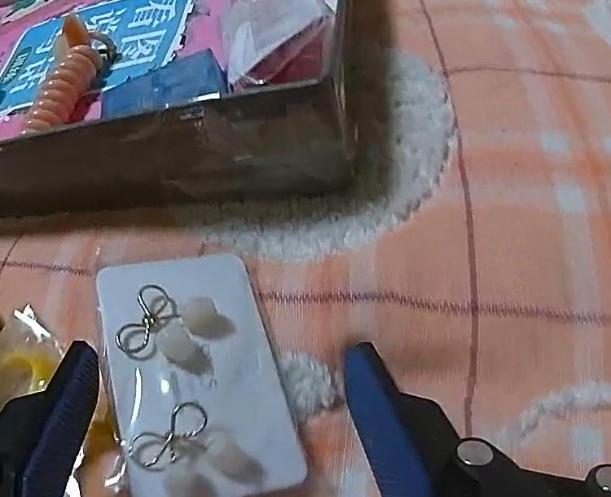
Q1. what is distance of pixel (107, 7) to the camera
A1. 9.5in.

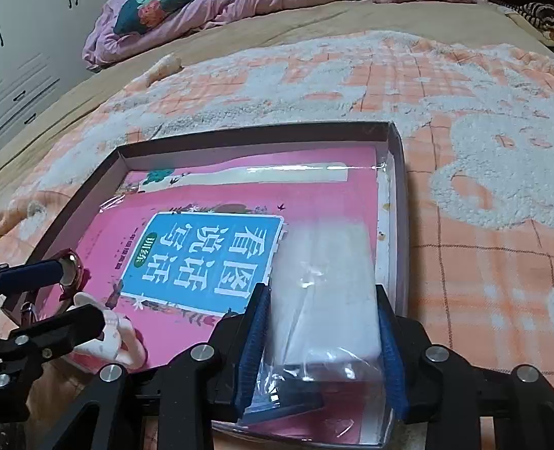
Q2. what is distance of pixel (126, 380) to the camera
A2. 2.7in.

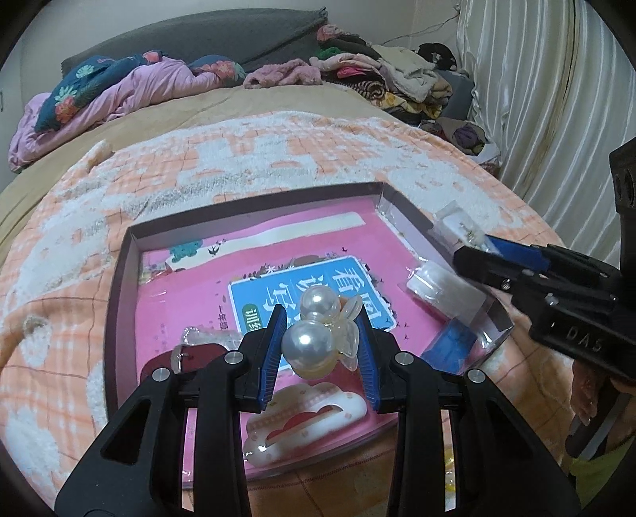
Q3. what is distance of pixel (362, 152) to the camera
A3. 17.7in.

